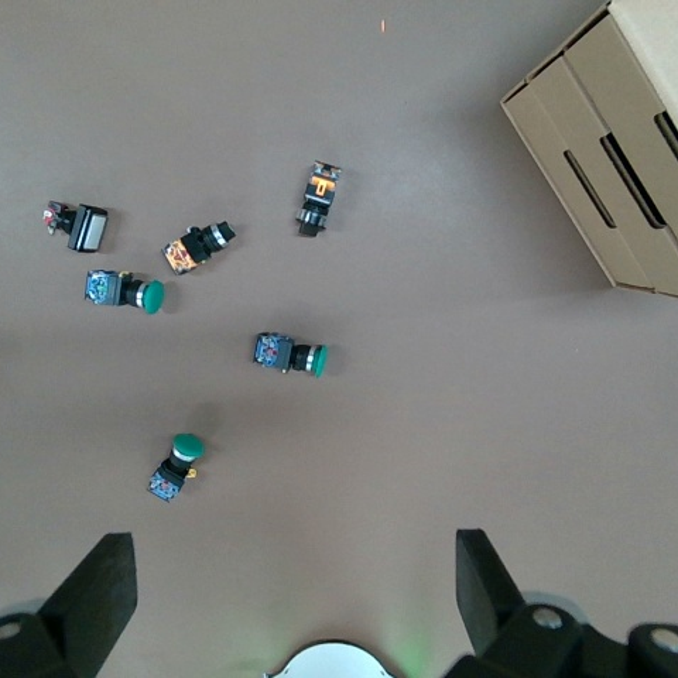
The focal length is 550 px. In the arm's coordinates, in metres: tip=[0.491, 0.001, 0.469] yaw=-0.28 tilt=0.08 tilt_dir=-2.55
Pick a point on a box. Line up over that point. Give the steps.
Box: pixel (668, 140)
Going straight down, the gripper lands at: (340, 320)
Gap right in the picture ≈ 0.229 m
Gap up in the picture ≈ 0.154 m
Picture right, in the arm's axes = (cos(yaw), sin(yaw)) = (cos(-0.28), sin(-0.28)) = (0.961, -0.276)
Picture up, in the arm's axes = (-sin(yaw), cos(yaw)) = (0.276, 0.961)
Move = gap right × picture right + gap up × picture up = 0.229 × (0.961, -0.276) + 0.154 × (0.276, 0.961) = (0.263, 0.085) m
New position = tip + move = (0.491, 0.001) + (0.263, 0.085) = (0.754, 0.086) m
Length of the move = √(0.263² + 0.085²) = 0.276 m
Lined up already (within 0.02 m)? 0.276 ≥ 0.02, so no
